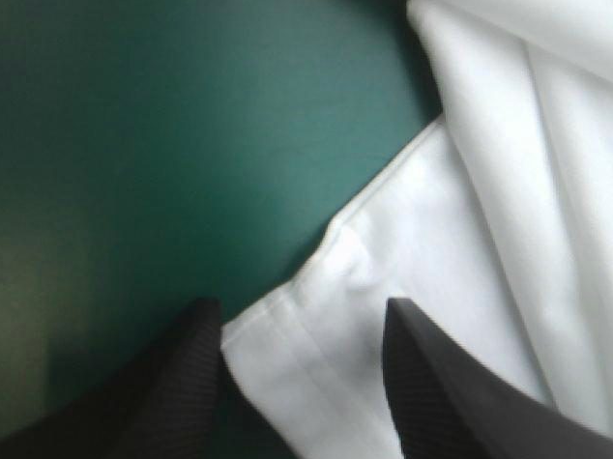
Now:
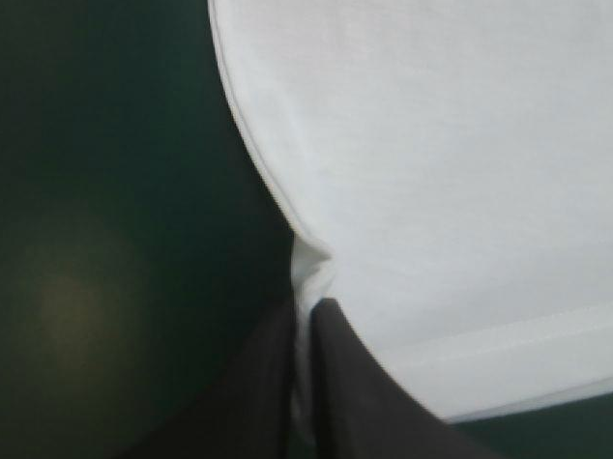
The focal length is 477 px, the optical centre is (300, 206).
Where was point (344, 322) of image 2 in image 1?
on the gripper
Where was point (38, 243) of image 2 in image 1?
out of view
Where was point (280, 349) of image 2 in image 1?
on the gripper
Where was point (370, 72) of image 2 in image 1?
out of view
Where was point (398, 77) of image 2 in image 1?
out of view
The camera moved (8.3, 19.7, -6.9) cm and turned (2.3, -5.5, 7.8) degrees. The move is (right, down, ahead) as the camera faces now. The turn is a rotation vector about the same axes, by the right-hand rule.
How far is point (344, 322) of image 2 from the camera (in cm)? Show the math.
Same point in image 1: it moves with the camera, so can't triangulate
Estimated depth ≈ 10.2 cm
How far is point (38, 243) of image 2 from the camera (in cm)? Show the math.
Same point in image 1: out of view, so can't triangulate
Estimated depth ≈ 18.0 cm
